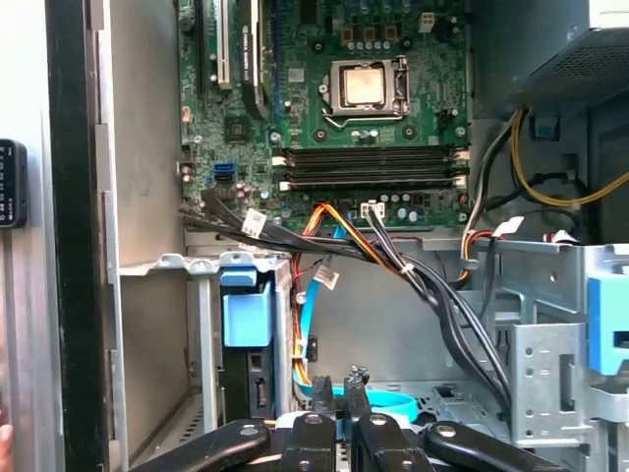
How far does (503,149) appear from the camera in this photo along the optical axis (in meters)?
0.331

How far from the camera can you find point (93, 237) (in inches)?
7.05

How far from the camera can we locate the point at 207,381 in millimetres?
198

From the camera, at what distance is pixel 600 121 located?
1.059 feet

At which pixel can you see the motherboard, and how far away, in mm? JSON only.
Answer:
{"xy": [344, 108], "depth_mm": 326}

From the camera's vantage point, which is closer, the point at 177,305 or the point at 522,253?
the point at 522,253

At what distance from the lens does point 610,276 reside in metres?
0.179

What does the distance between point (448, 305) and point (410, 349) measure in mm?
114

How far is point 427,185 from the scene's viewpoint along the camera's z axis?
32.7cm

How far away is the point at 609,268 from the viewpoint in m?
0.183

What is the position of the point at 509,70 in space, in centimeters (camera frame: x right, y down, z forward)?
(13.7, -11.9, 27.0)

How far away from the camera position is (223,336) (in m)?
0.196

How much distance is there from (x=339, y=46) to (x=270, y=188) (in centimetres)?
13.4

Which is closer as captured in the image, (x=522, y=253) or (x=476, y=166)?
(x=522, y=253)

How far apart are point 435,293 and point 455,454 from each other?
0.178 metres

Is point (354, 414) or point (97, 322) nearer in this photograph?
point (354, 414)

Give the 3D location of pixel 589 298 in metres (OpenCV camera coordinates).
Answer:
(0.132, 0.028, 0.185)

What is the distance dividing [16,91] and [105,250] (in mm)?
278
